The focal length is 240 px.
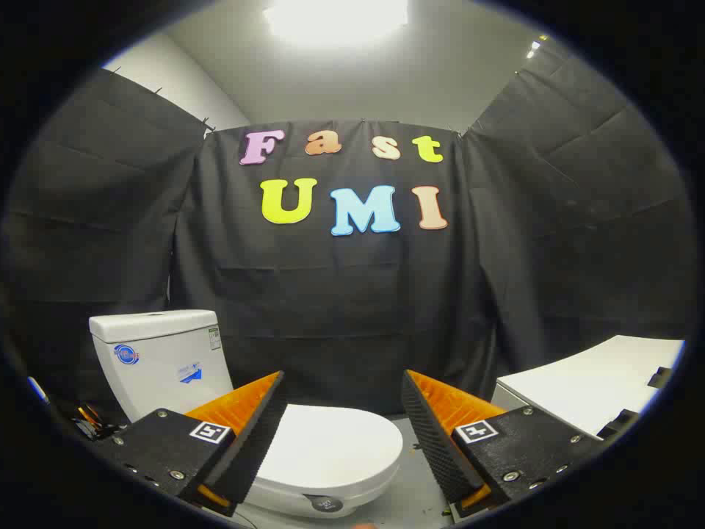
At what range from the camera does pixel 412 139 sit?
5.093 ft

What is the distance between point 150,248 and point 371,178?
134.9 cm

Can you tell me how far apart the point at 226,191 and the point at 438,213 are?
126.1cm

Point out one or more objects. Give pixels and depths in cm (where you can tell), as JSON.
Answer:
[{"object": "toilet lid", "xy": [330, 444]}, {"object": "tank", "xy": [161, 360], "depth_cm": 33.0}]

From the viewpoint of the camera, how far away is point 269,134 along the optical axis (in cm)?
144.3

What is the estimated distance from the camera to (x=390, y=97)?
2.143m

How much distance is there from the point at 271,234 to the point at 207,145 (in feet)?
3.383

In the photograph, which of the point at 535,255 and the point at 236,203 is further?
the point at 236,203

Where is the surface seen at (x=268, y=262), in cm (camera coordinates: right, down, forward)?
(-42.3, -1.3, 116.3)

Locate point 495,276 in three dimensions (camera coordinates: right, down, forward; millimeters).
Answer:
(671, 58, 991)

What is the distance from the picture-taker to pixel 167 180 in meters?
1.025

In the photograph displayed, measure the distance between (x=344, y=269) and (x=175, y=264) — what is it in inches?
36.50

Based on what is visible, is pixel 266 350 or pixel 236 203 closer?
pixel 266 350

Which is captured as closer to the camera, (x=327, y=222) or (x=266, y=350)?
(x=266, y=350)

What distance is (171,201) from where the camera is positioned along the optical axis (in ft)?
3.520

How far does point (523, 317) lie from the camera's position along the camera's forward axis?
782mm

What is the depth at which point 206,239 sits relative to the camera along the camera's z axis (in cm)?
112.7

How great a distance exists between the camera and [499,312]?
0.907 m
